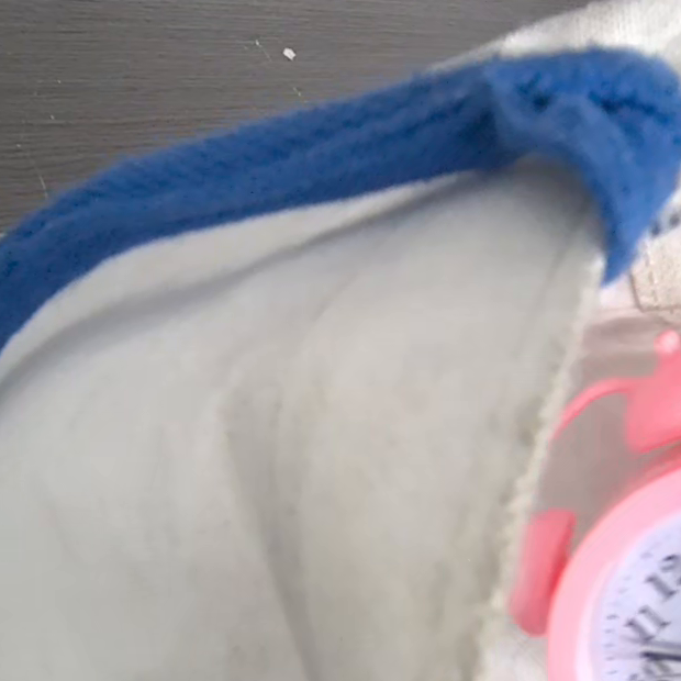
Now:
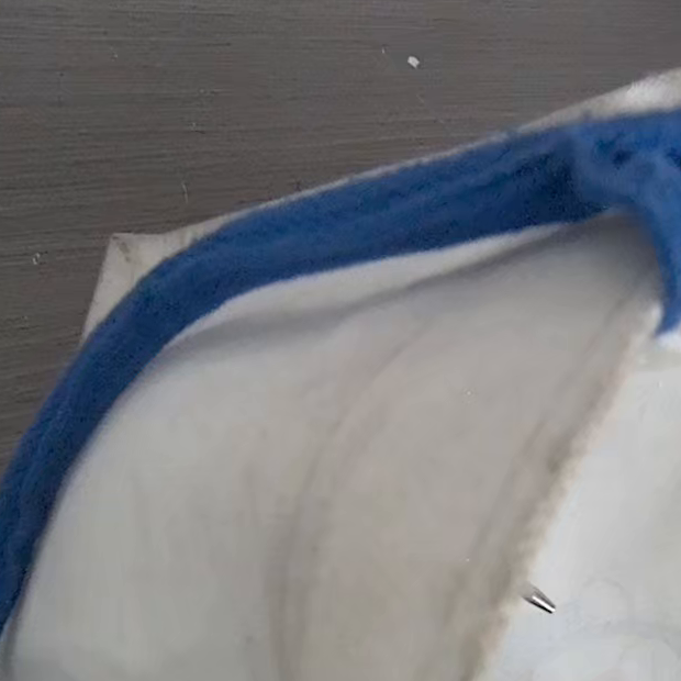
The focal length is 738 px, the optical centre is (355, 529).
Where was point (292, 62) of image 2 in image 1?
[159, 52]
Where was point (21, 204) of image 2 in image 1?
out of view
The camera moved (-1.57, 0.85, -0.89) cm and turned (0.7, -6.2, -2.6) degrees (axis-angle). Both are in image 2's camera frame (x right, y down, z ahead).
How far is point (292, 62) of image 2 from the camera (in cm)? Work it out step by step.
Same point in image 1: (159, 52)
Lens distortion: small, but non-square pixels can throw off triangulation
Depth ≈ 42.7 cm
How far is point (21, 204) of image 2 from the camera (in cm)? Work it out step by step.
Same point in image 1: out of view, so can't triangulate
Depth ≈ 34.4 cm
